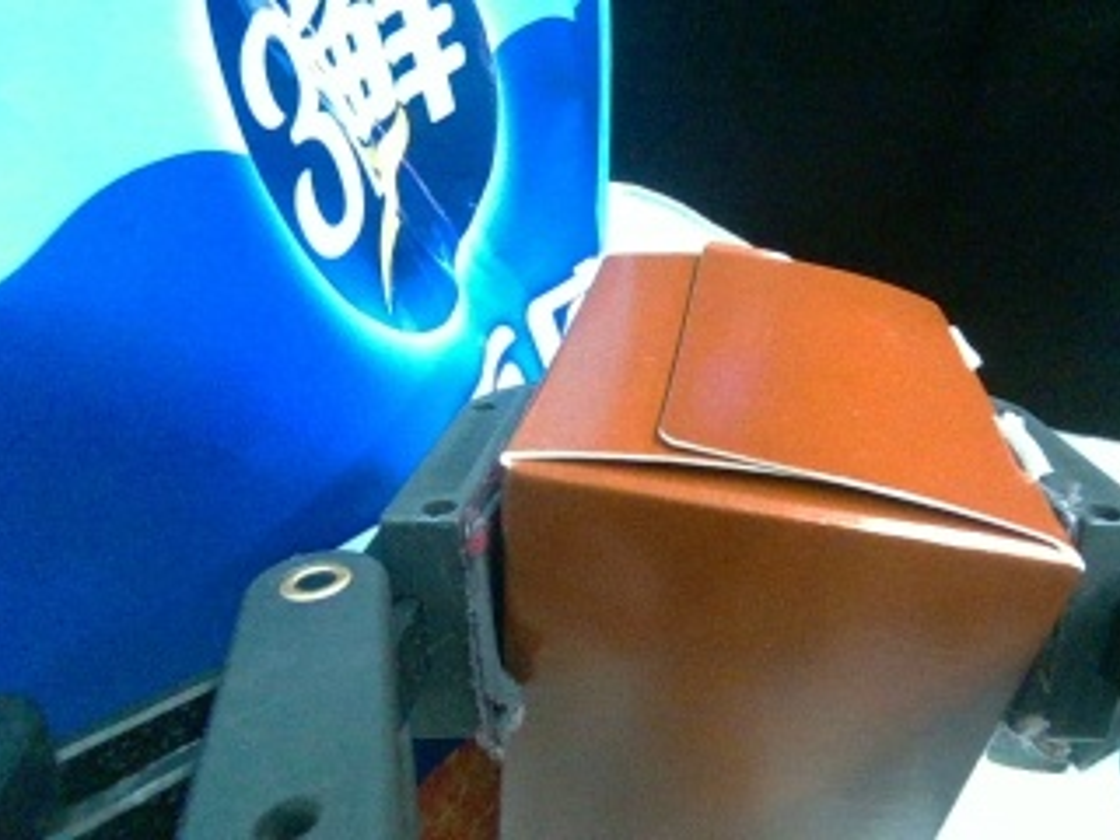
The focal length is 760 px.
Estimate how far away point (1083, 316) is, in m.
0.928
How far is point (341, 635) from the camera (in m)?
0.063
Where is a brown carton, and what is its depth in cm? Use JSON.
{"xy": [796, 568], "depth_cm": 7.3}
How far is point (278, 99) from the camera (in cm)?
8.2
